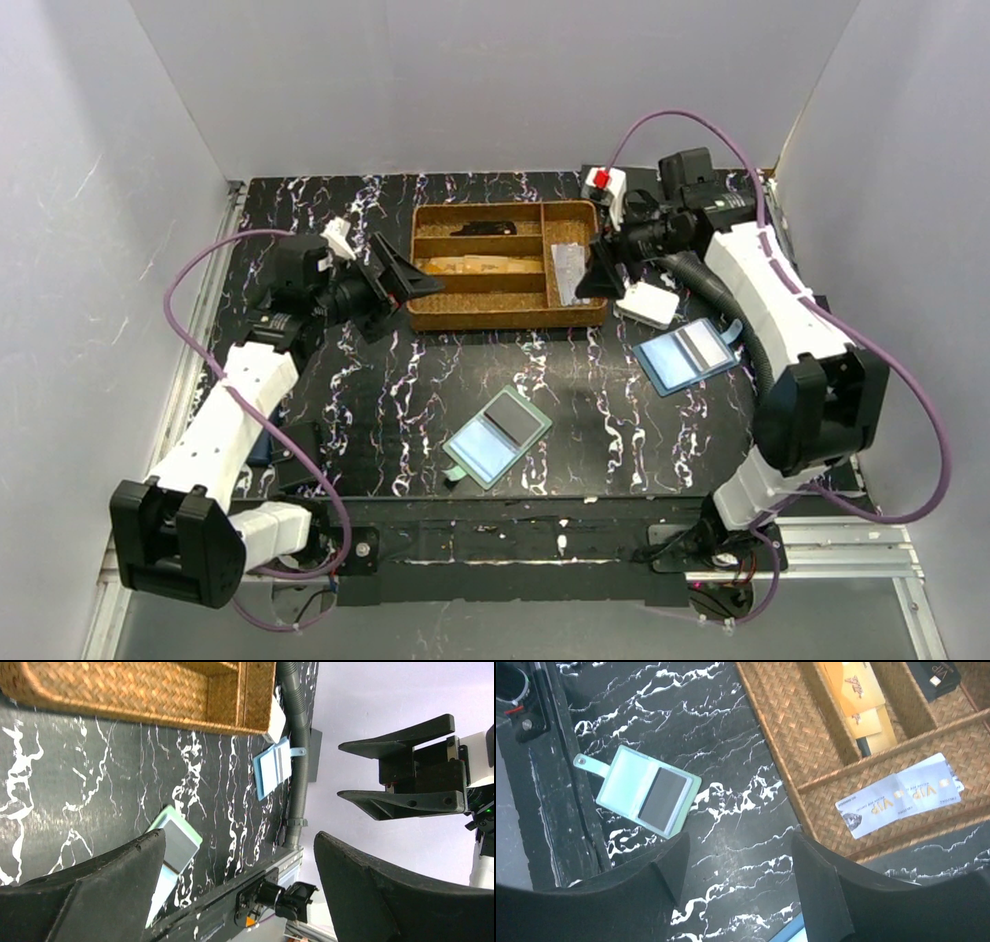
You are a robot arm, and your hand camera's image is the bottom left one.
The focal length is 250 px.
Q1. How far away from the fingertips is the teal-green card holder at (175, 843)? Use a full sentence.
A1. The distance separating the teal-green card holder at (175, 843) from the fingertips is 9.9 in.

